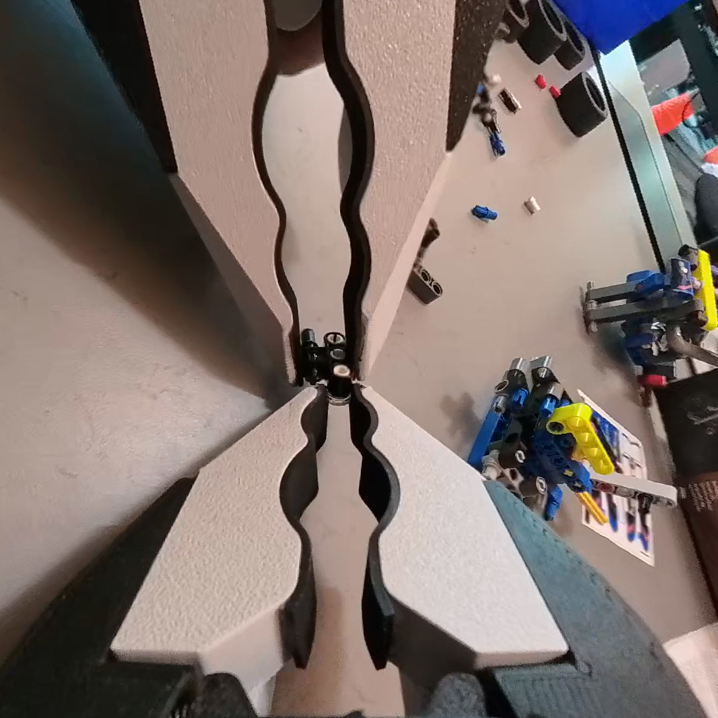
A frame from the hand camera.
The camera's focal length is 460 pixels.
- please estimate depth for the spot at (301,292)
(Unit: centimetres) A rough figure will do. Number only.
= 18
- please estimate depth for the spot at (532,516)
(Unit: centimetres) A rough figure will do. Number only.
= 8
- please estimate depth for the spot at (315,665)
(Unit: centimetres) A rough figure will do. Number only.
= 12
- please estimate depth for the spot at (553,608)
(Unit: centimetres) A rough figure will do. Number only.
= 7
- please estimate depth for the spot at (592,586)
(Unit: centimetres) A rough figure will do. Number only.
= 7
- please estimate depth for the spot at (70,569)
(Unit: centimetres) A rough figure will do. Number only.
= 10
